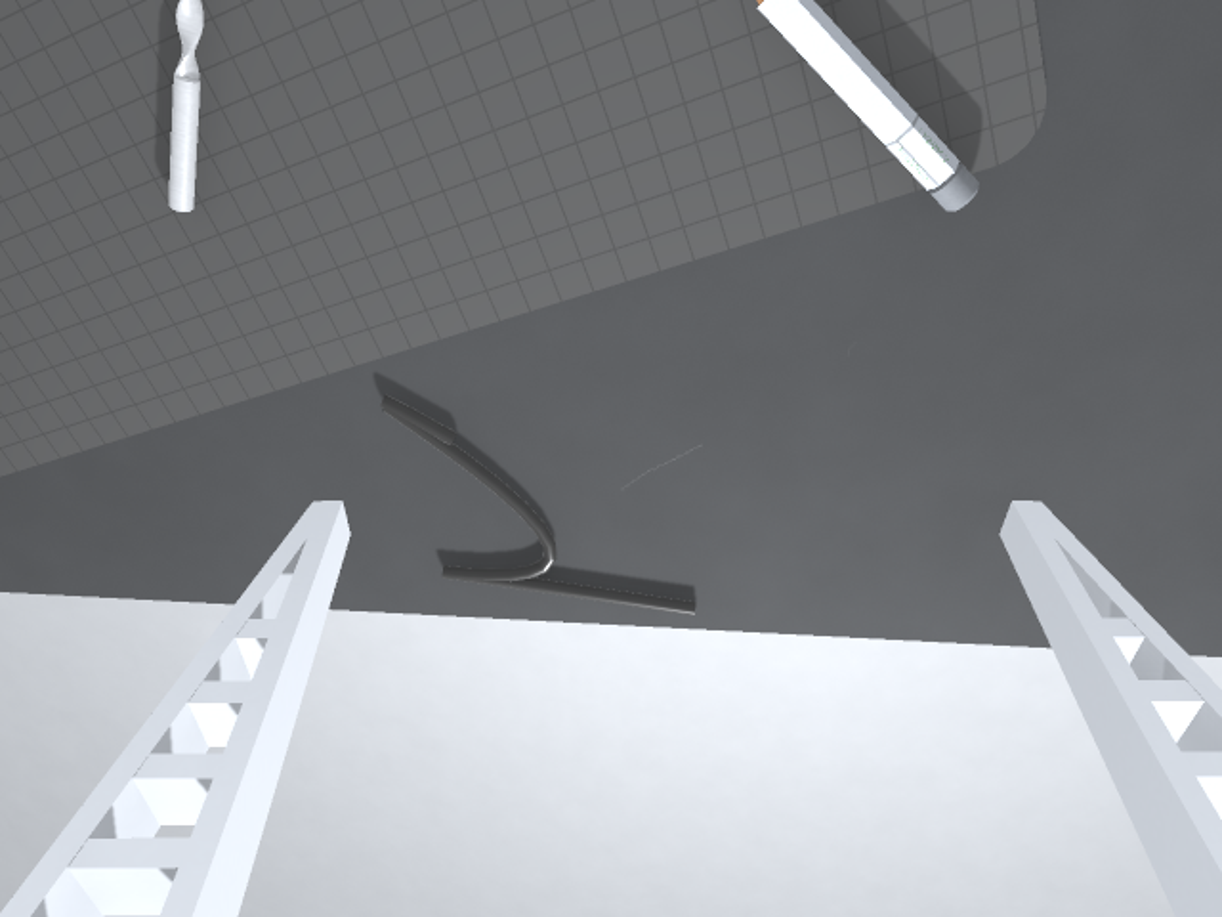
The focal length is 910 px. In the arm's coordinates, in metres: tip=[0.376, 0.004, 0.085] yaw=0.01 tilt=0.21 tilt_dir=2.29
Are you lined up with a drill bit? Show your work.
Drill bit: pixel (186, 109)
Going straight down, the gripper lands at: (716, 217)
Gap right in the image ≈ -0.153 m
Gap up in the image ≈ 0.026 m
Image right, in the arm's axes = (cos(yaw), sin(yaw)) = (cos(0.01), sin(0.01)) = (1.000, 0.010)
Image up, in the arm's axes = (-sin(yaw), cos(yaw)) = (-0.010, 1.000)
Move = gap right · image right + gap up · image up = -0.153 · (1.000, 0.010) + 0.026 · (-0.010, 1.000) = (-0.153, 0.024) m
New position = tip + move = (0.376, 0.004) + (-0.153, 0.024) = (0.223, 0.028) m
Distance to move = √((-0.153)² + 0.024²) = 0.155 m
Lined up (within 0.02 m)? 0.155 ≥ 0.02, so no
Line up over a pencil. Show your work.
Pencil: pixel (873, 100)
Going straight down, the gripper lands at: (716, 217)
Gap right in the image ≈ 0.037 m
Gap up in the image ≈ 0.034 m
Image right, in the arm's axes = (cos(yaw), sin(yaw)) = (cos(0.01), sin(0.01)) = (1.000, 0.010)
Image up, in the arm's axes = (-sin(yaw), cos(yaw)) = (-0.010, 1.000)
Move = gap right · image right + gap up · image up = 0.037 · (1.000, 0.010) + 0.034 · (-0.010, 1.000) = (0.037, 0.034) m
New position = tip + move = (0.376, 0.004) + (0.037, 0.034) = (0.413, 0.038) m
Distance to move = √(0.037² + 0.034²) = 0.050 m
Lined up before the move (within 0.02 m)? 0.050 ≥ 0.02, so no
